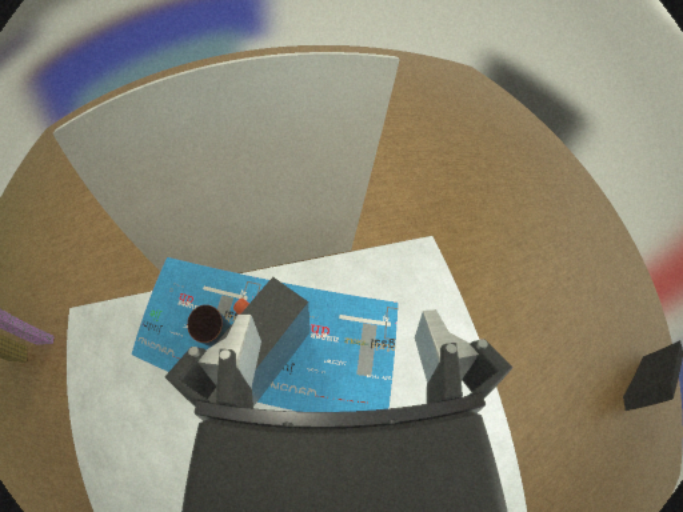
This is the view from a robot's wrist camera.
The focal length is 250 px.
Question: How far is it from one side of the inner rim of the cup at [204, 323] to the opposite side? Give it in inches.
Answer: 2.2

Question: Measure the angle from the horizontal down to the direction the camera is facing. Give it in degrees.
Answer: 60

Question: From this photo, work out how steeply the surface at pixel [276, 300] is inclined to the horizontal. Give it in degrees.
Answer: 0

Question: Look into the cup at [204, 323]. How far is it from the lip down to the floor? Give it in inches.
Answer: 2.9

